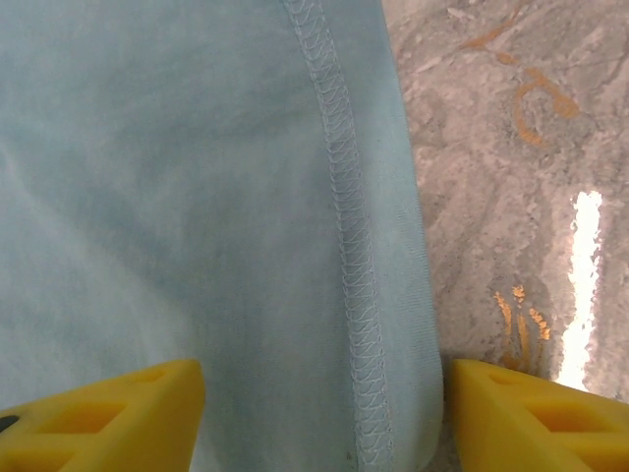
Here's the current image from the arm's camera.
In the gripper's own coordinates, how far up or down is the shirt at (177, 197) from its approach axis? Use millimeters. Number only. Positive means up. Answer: 34
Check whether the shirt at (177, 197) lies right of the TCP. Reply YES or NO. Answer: NO.
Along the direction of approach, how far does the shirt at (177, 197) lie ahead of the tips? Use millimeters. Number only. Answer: 36
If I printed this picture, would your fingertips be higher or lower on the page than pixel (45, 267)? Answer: Lower.
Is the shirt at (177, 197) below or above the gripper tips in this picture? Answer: Above.
